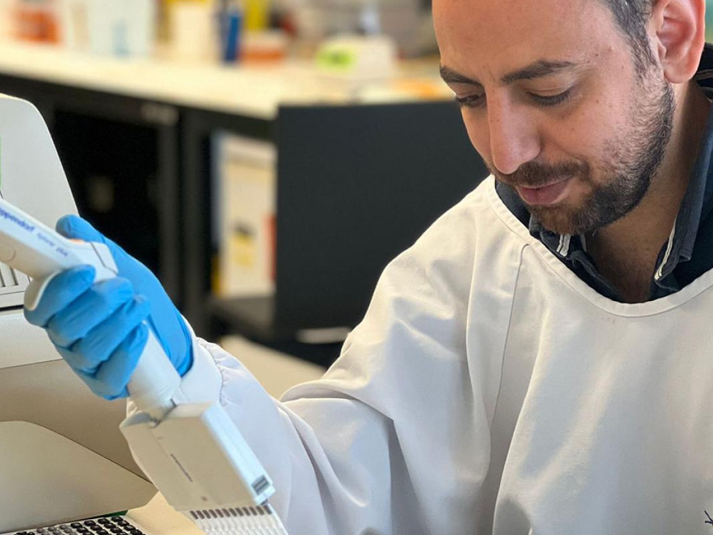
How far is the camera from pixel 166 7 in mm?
3775

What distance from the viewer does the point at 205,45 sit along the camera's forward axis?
11.0ft

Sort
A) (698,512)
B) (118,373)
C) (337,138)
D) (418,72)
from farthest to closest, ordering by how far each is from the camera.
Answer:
(418,72) > (337,138) > (698,512) > (118,373)

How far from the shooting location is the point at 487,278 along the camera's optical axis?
4.03 feet

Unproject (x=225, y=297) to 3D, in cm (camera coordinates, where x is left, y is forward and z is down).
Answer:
(28, 253, 7)

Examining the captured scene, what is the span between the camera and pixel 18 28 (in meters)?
3.78

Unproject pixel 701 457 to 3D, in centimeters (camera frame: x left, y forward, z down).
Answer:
(-31, 107, 17)

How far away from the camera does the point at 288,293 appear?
223cm

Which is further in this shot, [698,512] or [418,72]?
[418,72]

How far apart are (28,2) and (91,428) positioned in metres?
3.00

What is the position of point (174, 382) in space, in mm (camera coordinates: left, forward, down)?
(137, 887, 87)

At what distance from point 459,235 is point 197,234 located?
167 centimetres

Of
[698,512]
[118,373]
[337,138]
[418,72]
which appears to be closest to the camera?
[118,373]

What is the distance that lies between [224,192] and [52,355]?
6.21 ft

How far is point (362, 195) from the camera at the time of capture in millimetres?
2246

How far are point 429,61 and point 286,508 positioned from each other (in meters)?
2.37

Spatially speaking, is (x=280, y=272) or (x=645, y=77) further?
(x=280, y=272)

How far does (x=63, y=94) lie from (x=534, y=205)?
7.23 feet

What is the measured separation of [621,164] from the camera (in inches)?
43.2

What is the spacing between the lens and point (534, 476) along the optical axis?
1.15 meters

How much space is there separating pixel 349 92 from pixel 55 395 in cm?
180

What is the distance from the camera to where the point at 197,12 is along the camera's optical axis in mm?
3333

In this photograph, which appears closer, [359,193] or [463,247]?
[463,247]
